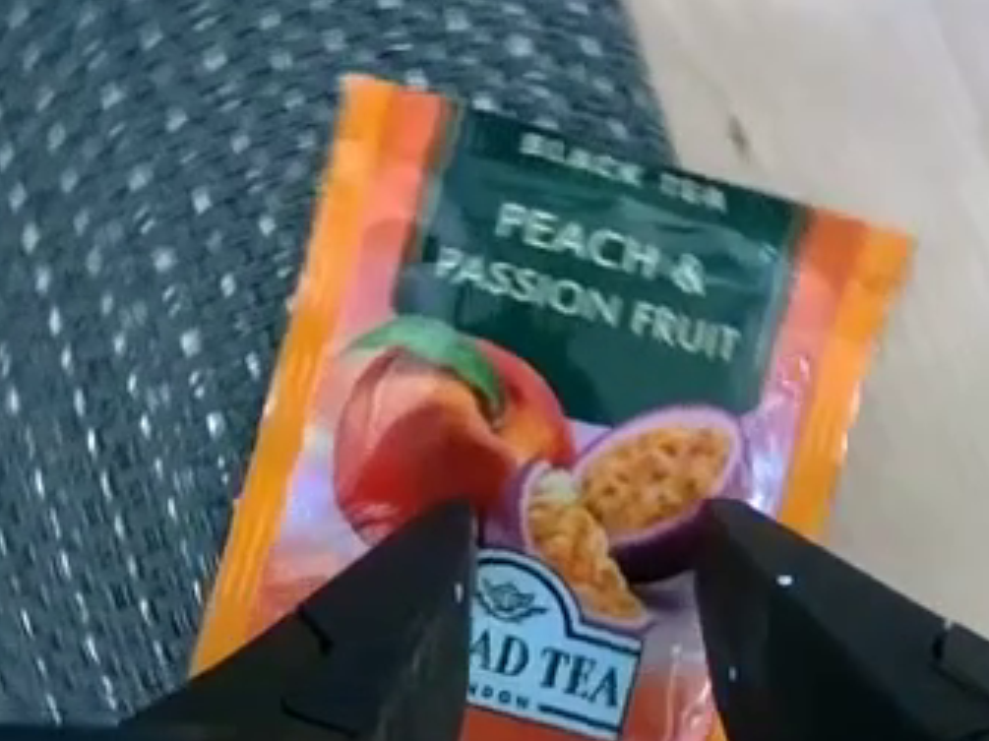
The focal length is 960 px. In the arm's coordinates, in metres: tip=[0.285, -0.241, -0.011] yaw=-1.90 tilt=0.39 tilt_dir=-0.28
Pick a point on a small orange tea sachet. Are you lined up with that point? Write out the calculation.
Small orange tea sachet: pixel (591, 320)
Where the gripper would land: (566, 547)
Gap right in the image ≈ 0.003 m
Gap up in the image ≈ 0.025 m
Image right, in the arm's axes = (cos(yaw), sin(yaw)) = (cos(-1.90), sin(-1.90)) = (-0.323, -0.946)
Image up, in the arm's axes = (-sin(yaw), cos(yaw)) = (0.946, -0.323)
Move = gap right × image right + gap up × image up = 0.003 × (-0.323, -0.946) + 0.025 × (0.946, -0.323) = (0.023, -0.011) m
Target = tip + move = (0.285, -0.241) + (0.023, -0.011) = (0.308, -0.252) m
Distance to move = √(0.023² + (-0.011)²) = 0.025 m
Lined up (within 0.02 m)? 0.025 ≥ 0.02, so no
